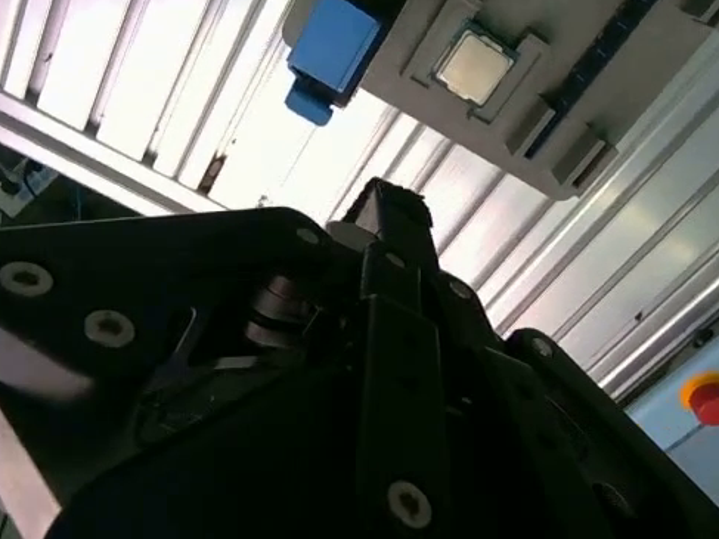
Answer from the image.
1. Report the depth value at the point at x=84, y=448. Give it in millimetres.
72 millimetres
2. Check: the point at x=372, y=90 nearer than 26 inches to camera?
yep
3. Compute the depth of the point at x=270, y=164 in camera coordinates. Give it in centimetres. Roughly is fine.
38 centimetres
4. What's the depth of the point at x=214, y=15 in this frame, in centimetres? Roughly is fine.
33 centimetres
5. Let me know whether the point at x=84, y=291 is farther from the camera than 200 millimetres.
nope
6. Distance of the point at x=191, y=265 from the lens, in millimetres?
95 millimetres
